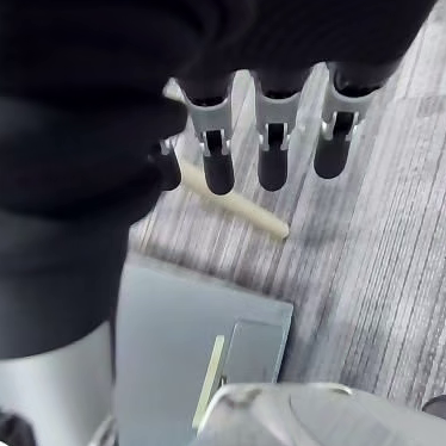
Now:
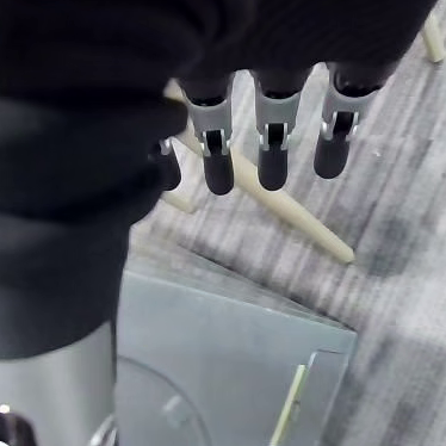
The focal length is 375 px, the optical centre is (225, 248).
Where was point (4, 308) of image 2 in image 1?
on the gripper
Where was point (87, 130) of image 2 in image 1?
on the gripper
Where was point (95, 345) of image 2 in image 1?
on the gripper
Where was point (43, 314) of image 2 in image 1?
on the gripper
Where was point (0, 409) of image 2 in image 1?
on the gripper
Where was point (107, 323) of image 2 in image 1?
on the gripper
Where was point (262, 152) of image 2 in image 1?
on the gripper
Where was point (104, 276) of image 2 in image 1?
on the gripper
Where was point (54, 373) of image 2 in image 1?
on the gripper
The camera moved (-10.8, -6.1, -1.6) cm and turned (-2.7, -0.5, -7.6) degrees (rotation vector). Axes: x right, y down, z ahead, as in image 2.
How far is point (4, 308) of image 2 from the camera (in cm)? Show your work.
Match in image 1: it moves with the camera, so can't triangulate
Estimated depth: about 5.9 cm
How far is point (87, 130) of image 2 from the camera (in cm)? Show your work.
Match in image 1: it moves with the camera, so can't triangulate
Estimated depth: about 5.0 cm
